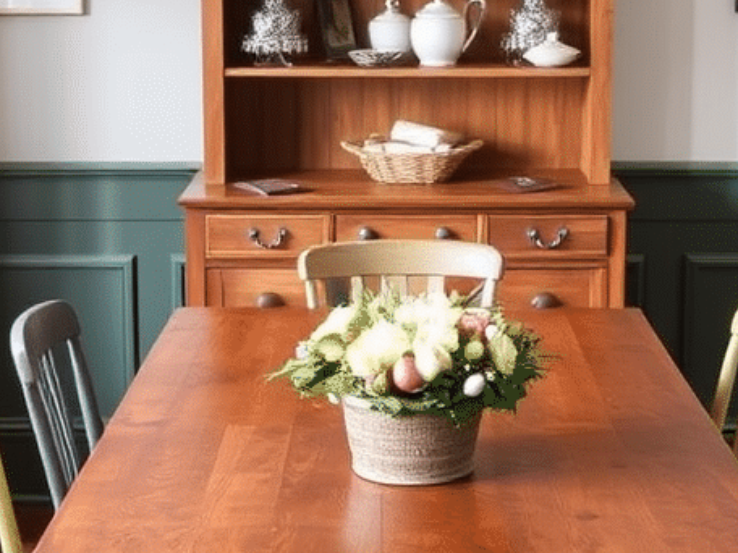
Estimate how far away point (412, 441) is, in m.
2.828
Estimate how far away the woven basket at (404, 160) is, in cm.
489.5
